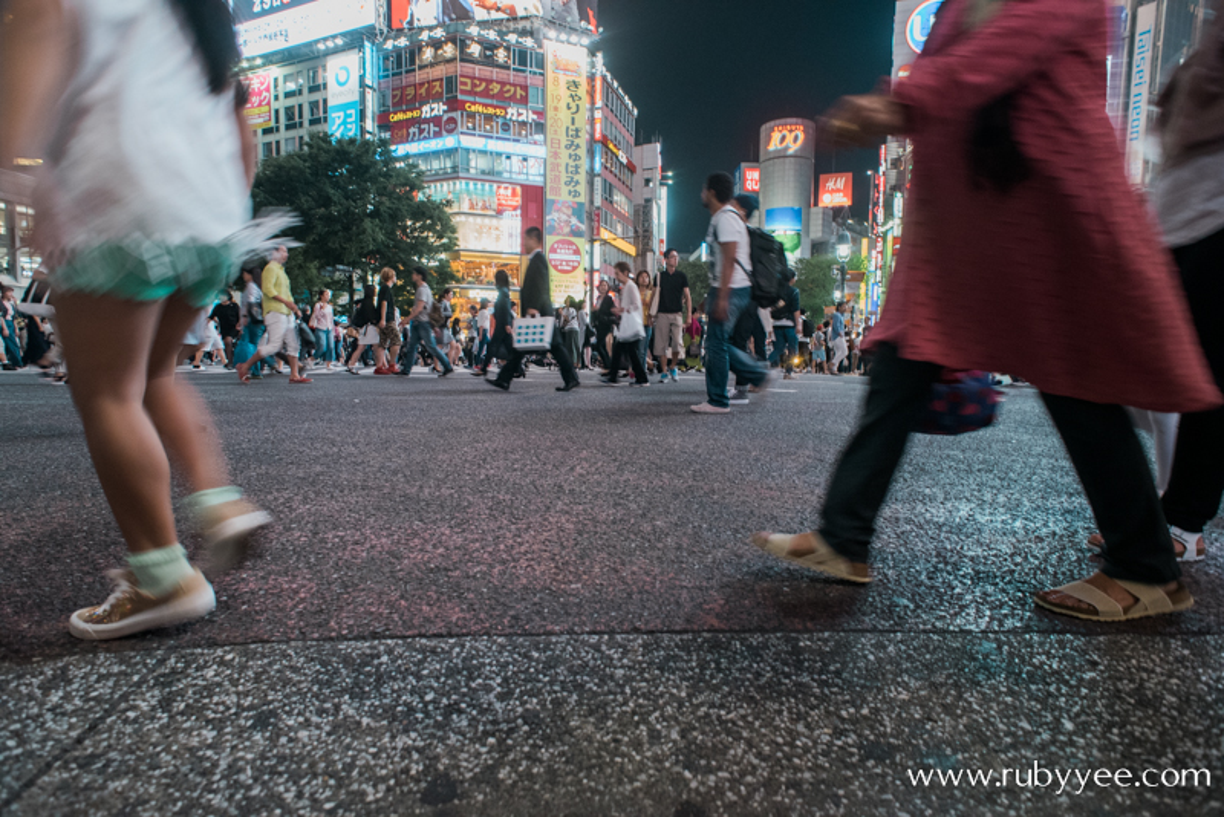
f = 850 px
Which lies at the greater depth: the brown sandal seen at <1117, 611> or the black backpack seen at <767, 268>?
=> The black backpack.
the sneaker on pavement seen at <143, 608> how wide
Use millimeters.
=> 94 millimeters.
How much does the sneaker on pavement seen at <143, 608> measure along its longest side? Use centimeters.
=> 22.9 centimeters.
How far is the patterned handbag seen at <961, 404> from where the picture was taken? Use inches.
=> 59.2 inches.
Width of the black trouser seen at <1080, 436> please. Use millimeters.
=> 414 millimeters.
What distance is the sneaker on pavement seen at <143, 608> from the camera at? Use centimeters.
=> 131.0 centimeters.
